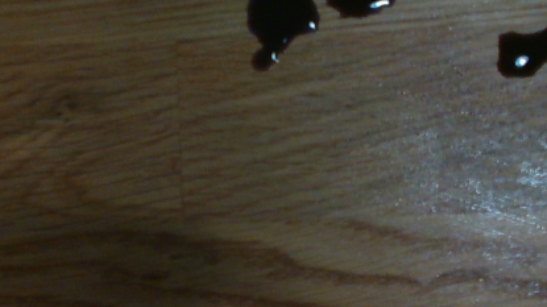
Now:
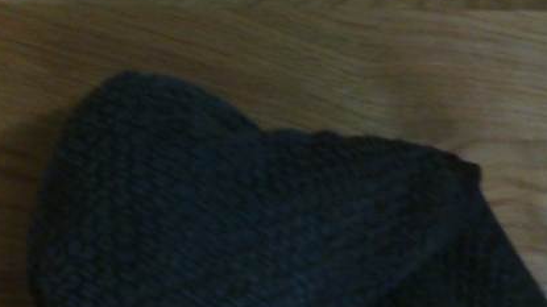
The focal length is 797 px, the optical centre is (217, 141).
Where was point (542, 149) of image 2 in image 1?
out of view
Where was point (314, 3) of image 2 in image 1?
out of view
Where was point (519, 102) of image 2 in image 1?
out of view
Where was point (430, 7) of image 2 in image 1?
out of view
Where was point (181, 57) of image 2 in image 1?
out of view
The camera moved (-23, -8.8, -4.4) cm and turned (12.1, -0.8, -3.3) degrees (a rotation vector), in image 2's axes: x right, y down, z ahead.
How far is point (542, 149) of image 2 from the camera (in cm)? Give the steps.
In image 1: out of view, so can't triangulate
Depth ≈ 28.4 cm
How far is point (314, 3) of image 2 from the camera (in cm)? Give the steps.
In image 1: out of view, so can't triangulate
Depth ≈ 30.0 cm
